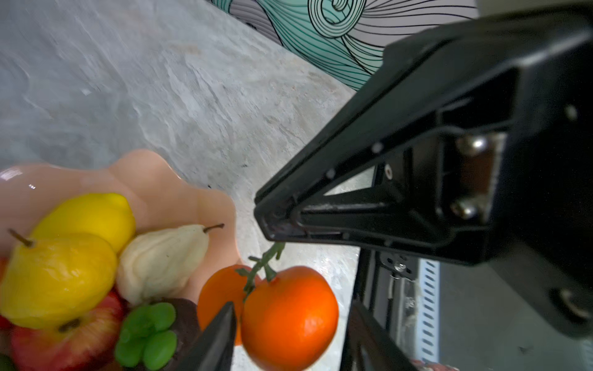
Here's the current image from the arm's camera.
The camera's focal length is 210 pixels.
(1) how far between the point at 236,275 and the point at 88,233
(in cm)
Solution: About 13.7 centimetres
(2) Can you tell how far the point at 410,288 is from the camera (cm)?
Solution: About 32.0 centimetres
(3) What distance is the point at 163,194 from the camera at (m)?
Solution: About 0.234 metres
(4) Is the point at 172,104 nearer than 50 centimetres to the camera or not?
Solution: Yes
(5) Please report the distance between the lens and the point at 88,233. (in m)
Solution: About 0.167 metres
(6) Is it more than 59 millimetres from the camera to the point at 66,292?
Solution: Yes
